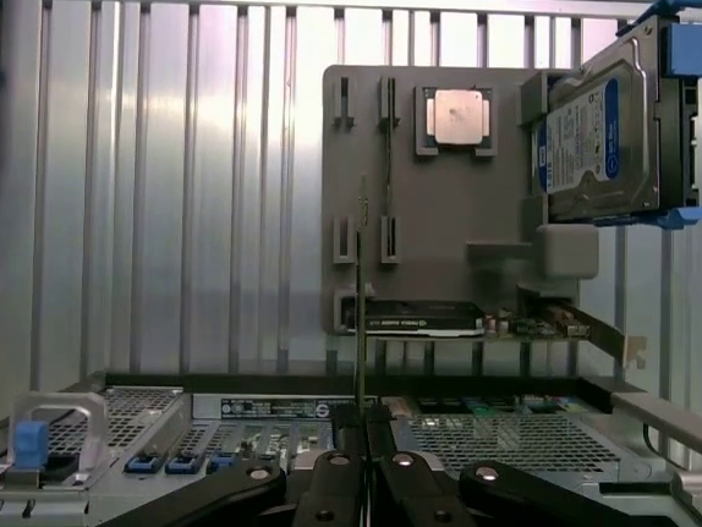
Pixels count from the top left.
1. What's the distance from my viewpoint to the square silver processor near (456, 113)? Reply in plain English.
The square silver processor near (456, 113) sits 376 mm from the camera.
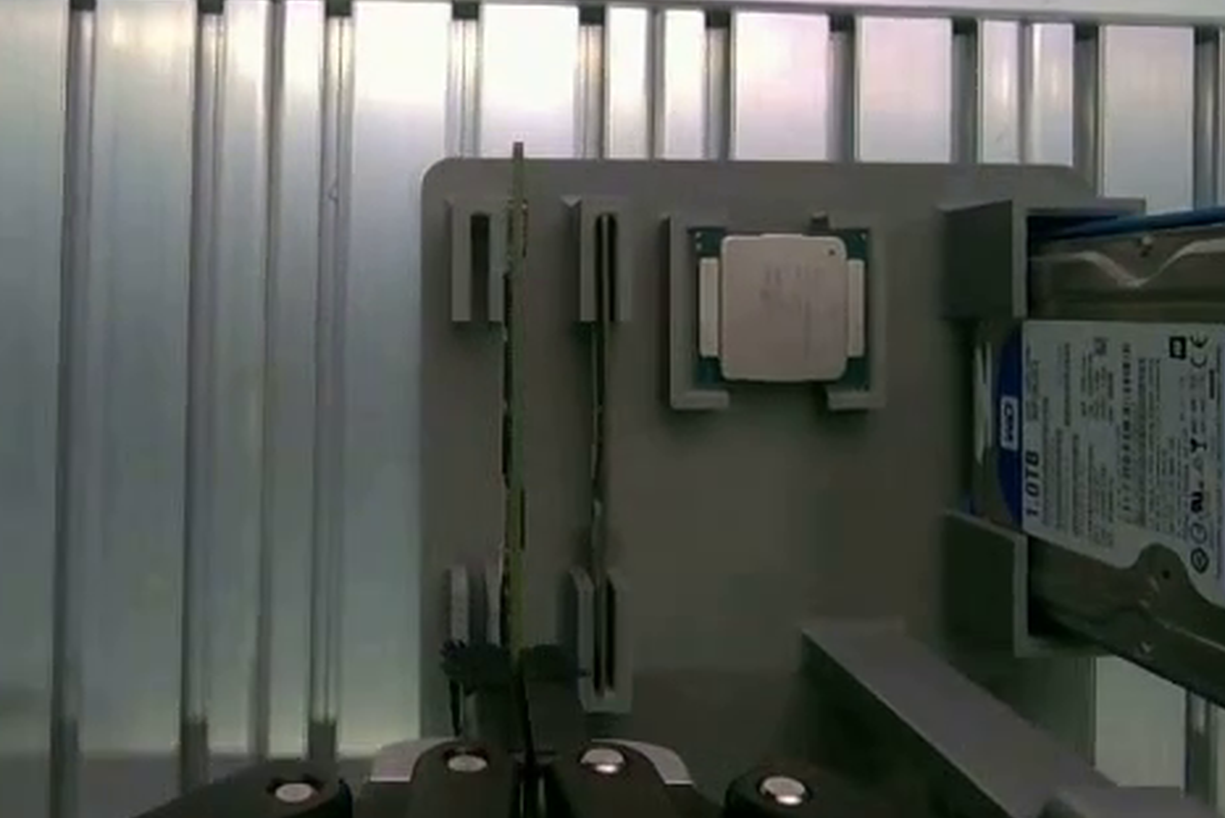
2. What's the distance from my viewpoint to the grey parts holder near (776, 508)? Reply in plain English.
The grey parts holder near (776, 508) sits 316 mm from the camera.
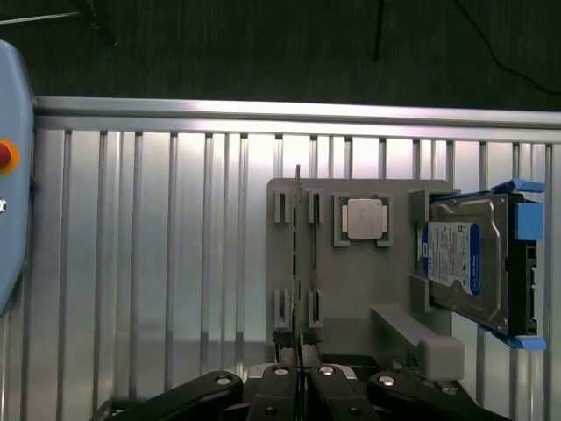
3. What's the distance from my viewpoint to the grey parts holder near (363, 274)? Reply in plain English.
The grey parts holder near (363, 274) sits 386 mm from the camera.
